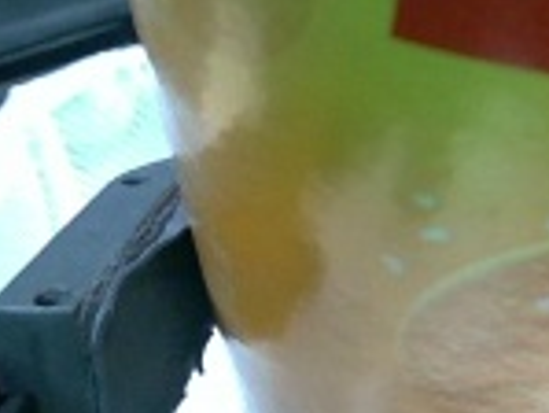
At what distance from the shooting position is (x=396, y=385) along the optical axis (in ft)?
0.213

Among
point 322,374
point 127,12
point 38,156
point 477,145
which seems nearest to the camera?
point 477,145

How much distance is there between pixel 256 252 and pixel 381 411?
1.8cm

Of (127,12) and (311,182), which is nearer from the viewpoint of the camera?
(311,182)

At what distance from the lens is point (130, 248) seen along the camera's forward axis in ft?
0.265

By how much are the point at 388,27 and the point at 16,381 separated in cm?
4.9

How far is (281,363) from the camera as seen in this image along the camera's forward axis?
0.240 feet

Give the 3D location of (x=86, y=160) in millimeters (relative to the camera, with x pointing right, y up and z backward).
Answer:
(-52, 13, -242)

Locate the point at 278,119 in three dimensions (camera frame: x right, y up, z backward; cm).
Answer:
(0.0, 0.5, -5.0)

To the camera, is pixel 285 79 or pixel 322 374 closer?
pixel 285 79

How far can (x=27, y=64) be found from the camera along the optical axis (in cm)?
120.9

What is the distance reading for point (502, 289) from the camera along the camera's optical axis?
0.053 metres

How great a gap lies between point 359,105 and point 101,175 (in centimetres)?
21.0

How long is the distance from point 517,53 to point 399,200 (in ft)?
0.044

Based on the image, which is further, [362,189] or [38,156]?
[38,156]

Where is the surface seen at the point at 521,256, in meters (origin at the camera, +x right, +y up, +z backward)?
(0.016, -0.003, -0.050)

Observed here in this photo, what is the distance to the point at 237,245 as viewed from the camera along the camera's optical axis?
2.56 inches

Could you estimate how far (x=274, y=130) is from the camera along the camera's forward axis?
0.051m

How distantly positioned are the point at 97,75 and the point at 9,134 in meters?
0.031

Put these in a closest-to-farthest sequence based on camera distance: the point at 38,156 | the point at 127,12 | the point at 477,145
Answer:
the point at 477,145
the point at 38,156
the point at 127,12

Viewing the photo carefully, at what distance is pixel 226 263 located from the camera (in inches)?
2.76

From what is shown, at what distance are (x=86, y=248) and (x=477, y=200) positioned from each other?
46mm

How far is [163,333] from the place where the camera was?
83 mm
